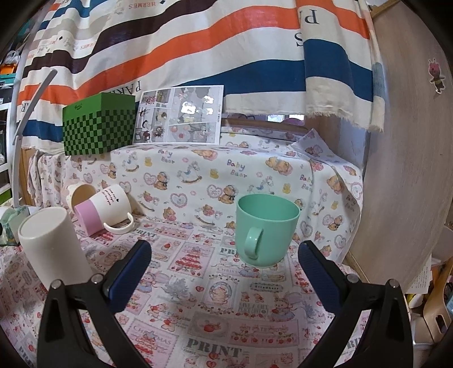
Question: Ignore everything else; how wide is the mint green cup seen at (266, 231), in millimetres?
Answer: I'd say 81 millimetres.

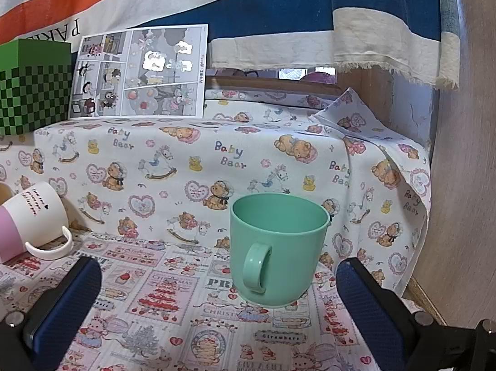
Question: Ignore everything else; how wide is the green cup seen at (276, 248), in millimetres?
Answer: I'd say 81 millimetres.

